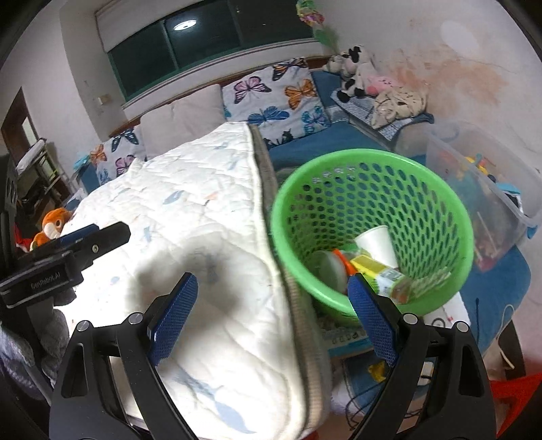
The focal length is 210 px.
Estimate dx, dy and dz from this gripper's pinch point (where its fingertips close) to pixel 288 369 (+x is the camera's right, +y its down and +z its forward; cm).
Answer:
(1.1, 8.3, 0.4)

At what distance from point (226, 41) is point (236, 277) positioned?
2.160 metres

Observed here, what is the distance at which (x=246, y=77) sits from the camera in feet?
3.269

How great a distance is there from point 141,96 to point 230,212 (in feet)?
6.982

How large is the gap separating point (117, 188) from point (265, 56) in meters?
1.730

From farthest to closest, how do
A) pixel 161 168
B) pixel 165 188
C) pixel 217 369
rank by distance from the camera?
pixel 161 168 → pixel 165 188 → pixel 217 369

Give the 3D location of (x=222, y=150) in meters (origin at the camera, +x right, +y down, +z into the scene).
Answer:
(-0.117, -0.159, 0.463)

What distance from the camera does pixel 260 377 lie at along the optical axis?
0.133m

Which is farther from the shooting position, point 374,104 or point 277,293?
point 374,104

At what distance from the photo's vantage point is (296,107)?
106.7 centimetres

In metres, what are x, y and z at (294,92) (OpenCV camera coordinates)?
(0.126, -0.716, 1.033)

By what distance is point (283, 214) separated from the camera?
255 millimetres

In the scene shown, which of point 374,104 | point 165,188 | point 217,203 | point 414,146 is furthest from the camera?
point 374,104

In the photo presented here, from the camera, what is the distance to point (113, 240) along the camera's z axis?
12.5cm

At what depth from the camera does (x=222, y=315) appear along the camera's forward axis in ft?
0.598

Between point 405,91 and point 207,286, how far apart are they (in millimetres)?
1117

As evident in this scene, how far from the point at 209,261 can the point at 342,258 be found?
0.658ft

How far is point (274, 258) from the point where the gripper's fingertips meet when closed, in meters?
0.091

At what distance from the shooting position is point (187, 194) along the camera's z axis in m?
0.358

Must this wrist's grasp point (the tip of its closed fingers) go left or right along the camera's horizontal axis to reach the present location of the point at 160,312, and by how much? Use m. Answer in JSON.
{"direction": "left", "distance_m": 0.049}

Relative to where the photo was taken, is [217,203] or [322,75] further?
[322,75]

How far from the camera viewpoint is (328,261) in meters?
0.308

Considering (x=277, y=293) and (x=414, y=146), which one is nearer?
(x=277, y=293)

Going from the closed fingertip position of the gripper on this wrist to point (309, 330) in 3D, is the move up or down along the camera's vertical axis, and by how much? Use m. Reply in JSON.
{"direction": "down", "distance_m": 0.063}

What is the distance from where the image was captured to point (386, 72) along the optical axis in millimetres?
827

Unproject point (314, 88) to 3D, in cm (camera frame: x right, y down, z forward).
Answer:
(25.4, -78.5, 106.9)

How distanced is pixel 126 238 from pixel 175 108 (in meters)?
1.218
